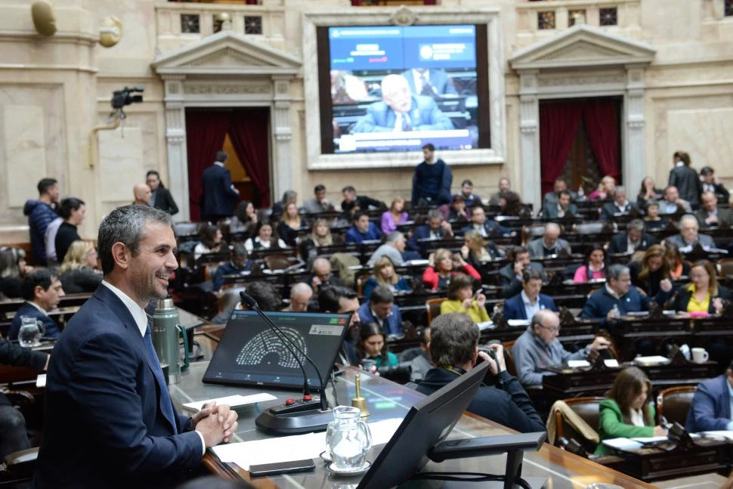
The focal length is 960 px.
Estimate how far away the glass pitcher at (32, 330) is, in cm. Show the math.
Endpoints: (30, 317), (30, 347)
True span: about 17.7 cm
Apparent span = 347 - 317 = 30 px
Depth = focal length * true span / apparent span = 960 * 17.7 / 30 = 566.4 cm
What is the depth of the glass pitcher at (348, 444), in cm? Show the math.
Endpoints: (350, 406), (347, 474)
True span: about 17.2 cm
Apparent span = sqrt((350 - 347)^2 + (474 - 406)^2) = 68 px
Depth = focal length * true span / apparent span = 960 * 17.2 / 68 = 242.8 cm
